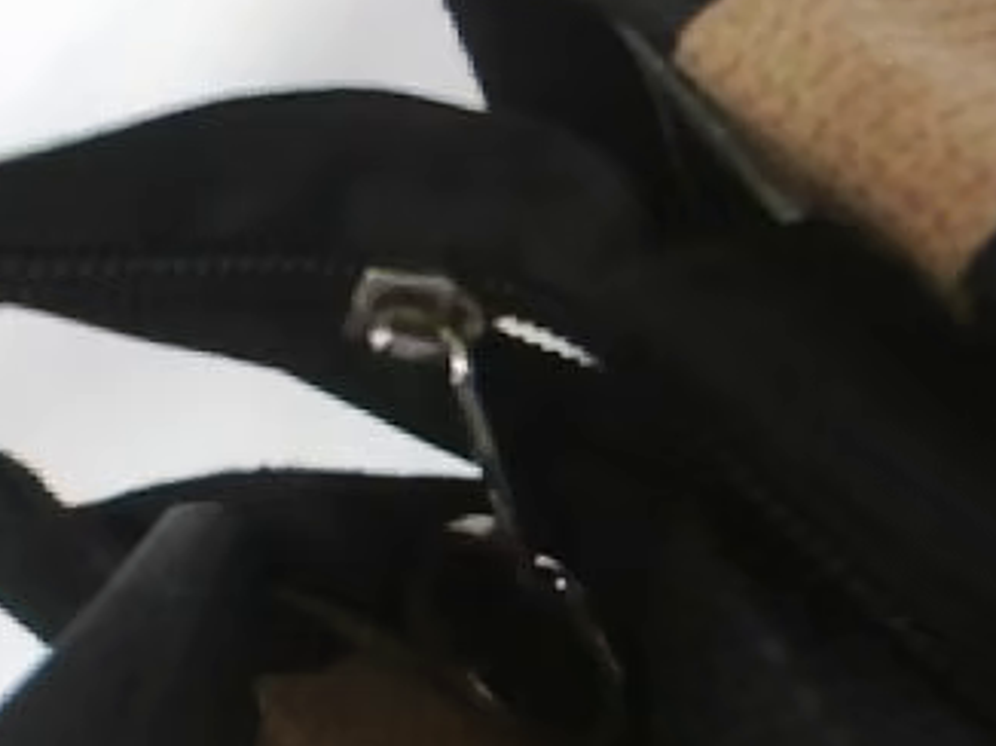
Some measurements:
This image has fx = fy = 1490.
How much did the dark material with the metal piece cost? I can't tell its price from the photo.
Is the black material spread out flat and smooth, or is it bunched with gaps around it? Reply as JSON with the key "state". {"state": "bunched with gaps"}
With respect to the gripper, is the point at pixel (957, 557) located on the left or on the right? Right
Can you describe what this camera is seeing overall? This is a blurry close-up of dark, black material with a shiny metal piece that looks like a zipper slider and pull. Bright white background shows through gaps on the left. A patch of tan, speckled surface is visible in the upper right corner, and a brownish patch sits at the bottom.
